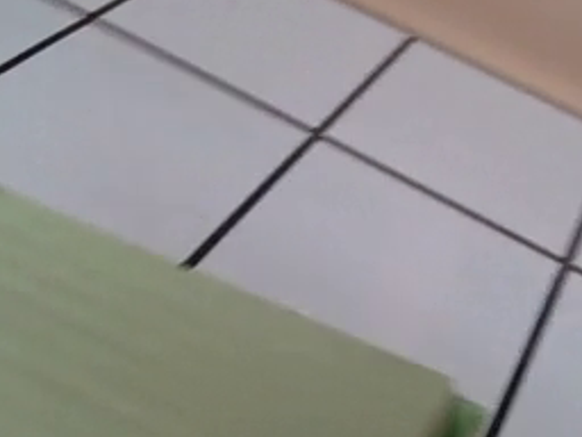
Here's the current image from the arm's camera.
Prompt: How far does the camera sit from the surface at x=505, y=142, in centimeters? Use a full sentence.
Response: The camera is separated from the surface at x=505, y=142 by 35.8 cm.

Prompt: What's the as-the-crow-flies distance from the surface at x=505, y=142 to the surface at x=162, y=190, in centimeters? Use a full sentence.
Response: The estimated distance from the surface at x=162, y=190 to the surface at x=505, y=142 is 14.5 cm.

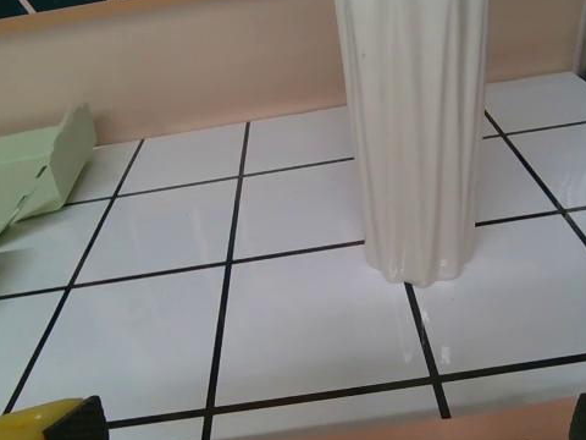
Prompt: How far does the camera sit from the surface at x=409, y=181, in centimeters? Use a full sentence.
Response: The camera is separated from the surface at x=409, y=181 by 21.0 cm.

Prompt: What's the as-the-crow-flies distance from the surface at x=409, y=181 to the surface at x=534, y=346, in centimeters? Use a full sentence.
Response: The estimated distance from the surface at x=534, y=346 to the surface at x=409, y=181 is 9.2 cm.

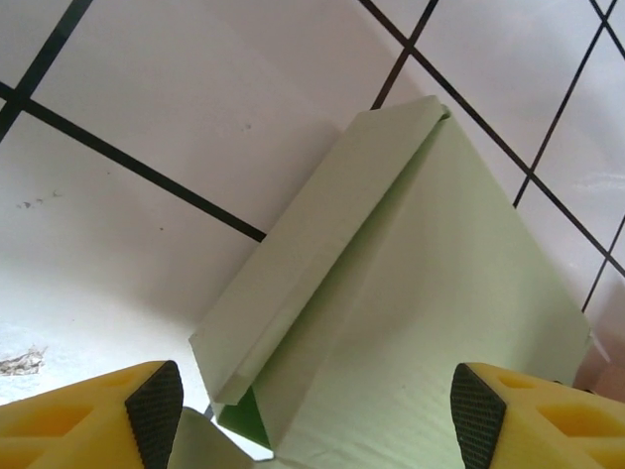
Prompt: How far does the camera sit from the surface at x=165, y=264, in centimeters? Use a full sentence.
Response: The camera is separated from the surface at x=165, y=264 by 13.3 cm.

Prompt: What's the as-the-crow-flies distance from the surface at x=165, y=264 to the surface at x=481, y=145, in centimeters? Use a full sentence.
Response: The estimated distance from the surface at x=481, y=145 to the surface at x=165, y=264 is 15.4 cm.

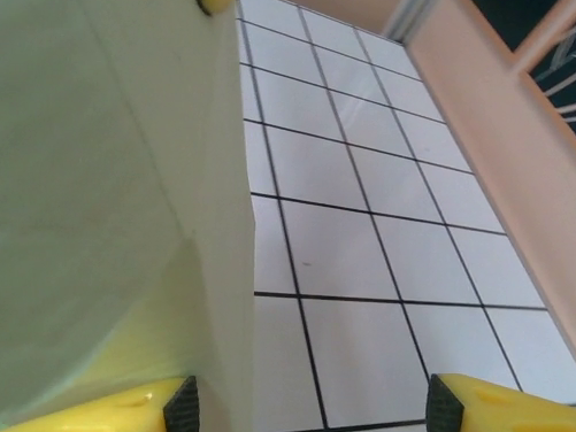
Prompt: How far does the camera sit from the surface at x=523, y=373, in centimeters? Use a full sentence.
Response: The camera is separated from the surface at x=523, y=373 by 39.3 cm.

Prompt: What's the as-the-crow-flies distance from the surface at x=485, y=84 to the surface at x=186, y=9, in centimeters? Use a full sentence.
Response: The estimated distance from the surface at x=186, y=9 to the surface at x=485, y=84 is 65.5 cm.

